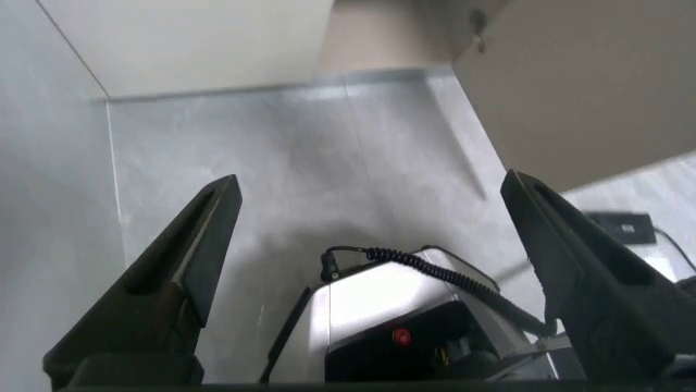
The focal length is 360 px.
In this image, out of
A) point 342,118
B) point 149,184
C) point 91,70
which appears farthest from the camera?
point 342,118

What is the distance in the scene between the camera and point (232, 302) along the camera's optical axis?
29.25 inches

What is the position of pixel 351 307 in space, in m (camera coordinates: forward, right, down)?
(0.566, 0.007, 0.168)

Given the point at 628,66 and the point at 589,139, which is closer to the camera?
the point at 628,66

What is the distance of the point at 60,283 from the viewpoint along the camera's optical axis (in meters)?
0.465

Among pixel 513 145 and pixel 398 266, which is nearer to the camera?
pixel 398 266

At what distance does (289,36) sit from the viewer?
0.616 m

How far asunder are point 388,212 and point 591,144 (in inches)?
17.36

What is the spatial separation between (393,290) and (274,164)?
42.4 centimetres

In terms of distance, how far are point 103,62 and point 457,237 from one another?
825 millimetres

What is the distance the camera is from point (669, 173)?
1.202 meters

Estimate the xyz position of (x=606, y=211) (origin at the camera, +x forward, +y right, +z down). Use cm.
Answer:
(108.4, 79.6, 3.1)

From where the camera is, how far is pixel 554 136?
0.718 m

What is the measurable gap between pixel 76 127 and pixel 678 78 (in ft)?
3.063

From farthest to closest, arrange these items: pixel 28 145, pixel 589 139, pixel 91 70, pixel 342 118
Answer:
1. pixel 342 118
2. pixel 589 139
3. pixel 91 70
4. pixel 28 145

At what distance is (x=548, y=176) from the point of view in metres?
0.761

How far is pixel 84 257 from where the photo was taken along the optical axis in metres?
0.543

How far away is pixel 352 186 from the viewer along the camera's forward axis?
0.881m

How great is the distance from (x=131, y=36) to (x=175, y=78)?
0.122 meters

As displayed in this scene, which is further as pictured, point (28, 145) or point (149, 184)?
point (149, 184)

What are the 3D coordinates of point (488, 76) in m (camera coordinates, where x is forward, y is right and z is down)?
(0.811, 0.324, -0.285)

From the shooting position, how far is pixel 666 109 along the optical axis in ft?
1.759

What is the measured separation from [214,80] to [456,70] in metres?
0.577
